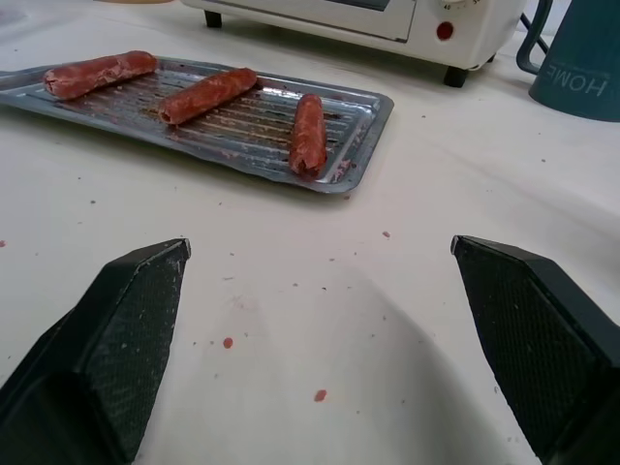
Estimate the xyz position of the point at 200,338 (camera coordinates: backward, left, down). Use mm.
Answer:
(-120, 33, 34)

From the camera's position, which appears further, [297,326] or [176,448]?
[297,326]

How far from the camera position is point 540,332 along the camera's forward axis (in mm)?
67

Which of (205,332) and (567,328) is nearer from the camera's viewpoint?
(567,328)

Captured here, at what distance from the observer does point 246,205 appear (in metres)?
0.179

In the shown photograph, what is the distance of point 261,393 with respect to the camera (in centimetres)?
10.6

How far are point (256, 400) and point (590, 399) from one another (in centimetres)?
7.7

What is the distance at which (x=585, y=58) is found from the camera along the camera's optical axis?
0.294m

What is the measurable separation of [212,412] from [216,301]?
0.040 m

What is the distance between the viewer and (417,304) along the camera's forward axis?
13.7 centimetres

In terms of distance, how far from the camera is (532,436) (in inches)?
2.71

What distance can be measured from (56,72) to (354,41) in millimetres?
244

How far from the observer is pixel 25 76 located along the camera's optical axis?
250 mm

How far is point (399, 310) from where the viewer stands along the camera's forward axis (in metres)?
0.134

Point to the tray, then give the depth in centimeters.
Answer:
[373,127], 23.8 centimeters

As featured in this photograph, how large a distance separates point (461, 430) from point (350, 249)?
3.10 inches

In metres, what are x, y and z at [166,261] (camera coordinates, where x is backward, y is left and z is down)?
(-0.086, 0.031, 0.007)

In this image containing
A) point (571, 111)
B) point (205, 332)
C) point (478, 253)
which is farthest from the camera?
point (571, 111)
